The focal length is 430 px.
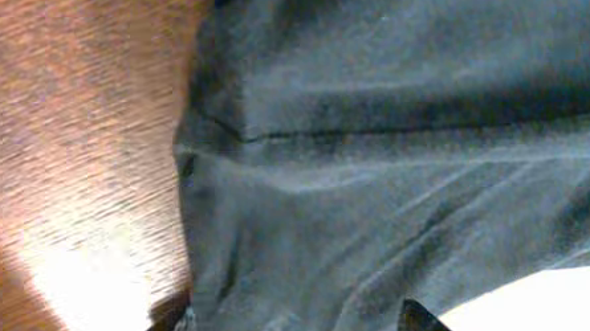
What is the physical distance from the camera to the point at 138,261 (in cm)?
14.2

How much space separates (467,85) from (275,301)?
9.9 centimetres

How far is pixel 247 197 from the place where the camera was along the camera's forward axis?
0.443 feet

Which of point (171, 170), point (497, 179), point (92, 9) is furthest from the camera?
point (497, 179)

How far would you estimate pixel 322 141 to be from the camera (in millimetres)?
127

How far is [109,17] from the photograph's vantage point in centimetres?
10.6

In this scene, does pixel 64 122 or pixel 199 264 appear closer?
pixel 64 122

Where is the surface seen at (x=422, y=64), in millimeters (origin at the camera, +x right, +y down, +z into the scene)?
(36, -29, 122)

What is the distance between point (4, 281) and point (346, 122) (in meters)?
0.119

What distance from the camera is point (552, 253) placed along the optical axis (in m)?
0.169

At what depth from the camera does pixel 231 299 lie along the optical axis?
152mm

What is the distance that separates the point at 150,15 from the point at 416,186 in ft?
0.315

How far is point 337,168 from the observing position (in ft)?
0.426

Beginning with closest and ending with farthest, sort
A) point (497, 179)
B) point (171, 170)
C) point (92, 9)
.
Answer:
point (92, 9) → point (171, 170) → point (497, 179)

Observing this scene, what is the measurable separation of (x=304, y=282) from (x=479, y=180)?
0.235 ft

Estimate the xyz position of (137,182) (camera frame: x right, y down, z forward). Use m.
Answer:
(-0.047, 0.005, 0.128)

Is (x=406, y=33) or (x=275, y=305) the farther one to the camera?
(x=275, y=305)

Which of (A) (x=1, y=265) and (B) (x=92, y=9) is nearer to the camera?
(B) (x=92, y=9)

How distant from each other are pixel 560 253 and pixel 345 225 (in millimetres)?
92

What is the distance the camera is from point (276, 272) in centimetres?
15.1

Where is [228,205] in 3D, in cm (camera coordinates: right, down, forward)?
(-2.1, 1.3, 13.6)

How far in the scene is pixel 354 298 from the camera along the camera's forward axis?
165 mm
